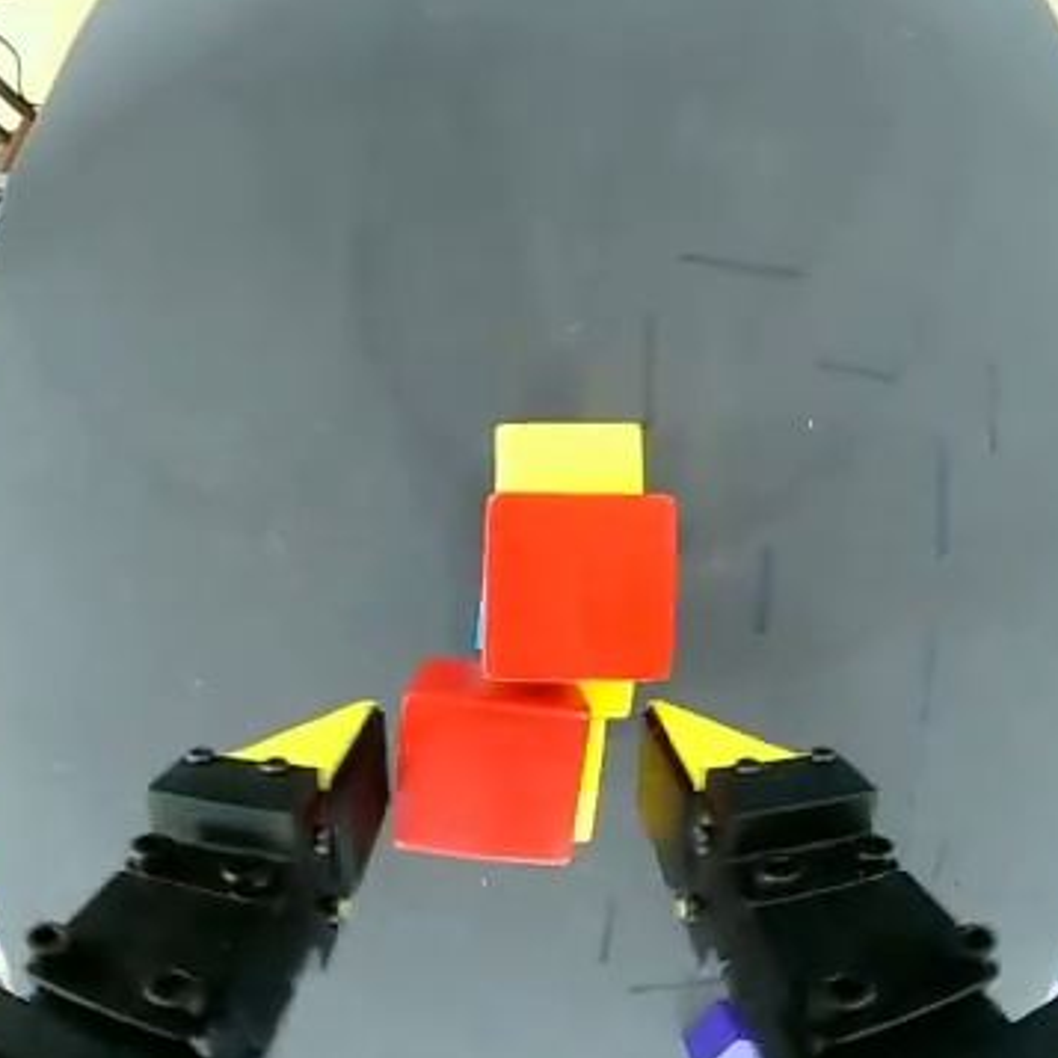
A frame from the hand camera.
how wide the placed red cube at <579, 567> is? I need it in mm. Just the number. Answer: 29
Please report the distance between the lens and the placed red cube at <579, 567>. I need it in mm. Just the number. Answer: 94
